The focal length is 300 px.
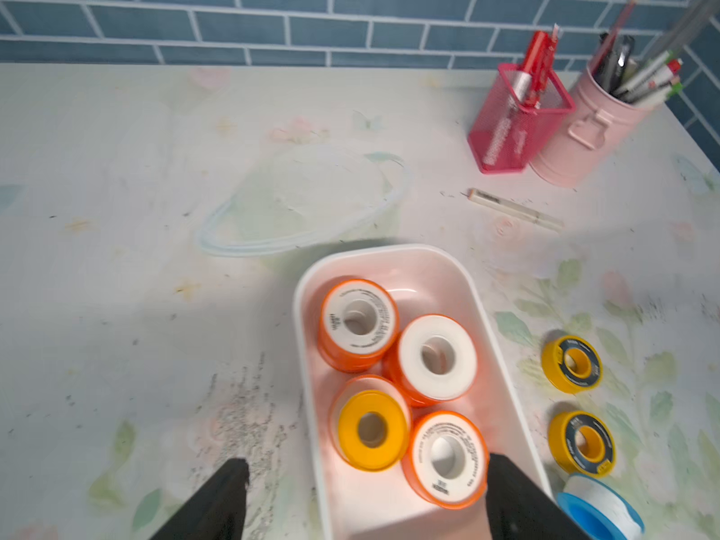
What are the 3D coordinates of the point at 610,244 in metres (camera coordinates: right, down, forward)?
(0.343, -0.031, 0.410)

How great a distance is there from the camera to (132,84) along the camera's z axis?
0.428 meters

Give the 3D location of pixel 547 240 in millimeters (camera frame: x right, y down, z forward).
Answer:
(247, -34, 396)

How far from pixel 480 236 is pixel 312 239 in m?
0.211

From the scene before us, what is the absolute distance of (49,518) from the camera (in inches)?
8.76

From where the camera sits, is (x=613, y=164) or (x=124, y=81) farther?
(x=613, y=164)

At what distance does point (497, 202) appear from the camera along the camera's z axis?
0.404m

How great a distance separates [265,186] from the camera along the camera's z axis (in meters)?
0.377

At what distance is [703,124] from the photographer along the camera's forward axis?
0.550 metres

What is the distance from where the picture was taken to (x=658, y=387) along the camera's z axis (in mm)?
327

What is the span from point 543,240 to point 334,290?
29.7 cm

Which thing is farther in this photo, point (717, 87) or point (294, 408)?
point (717, 87)

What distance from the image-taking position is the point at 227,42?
470 mm

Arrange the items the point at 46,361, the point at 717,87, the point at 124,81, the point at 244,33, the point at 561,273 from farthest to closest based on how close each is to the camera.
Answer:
1. the point at 717,87
2. the point at 244,33
3. the point at 124,81
4. the point at 561,273
5. the point at 46,361

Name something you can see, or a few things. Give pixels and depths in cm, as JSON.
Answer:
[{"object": "box", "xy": [387, 253], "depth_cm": 28.8}]

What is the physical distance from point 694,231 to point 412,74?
0.482 metres

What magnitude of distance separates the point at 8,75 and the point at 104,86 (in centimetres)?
11.2

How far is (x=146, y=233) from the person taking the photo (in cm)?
33.4
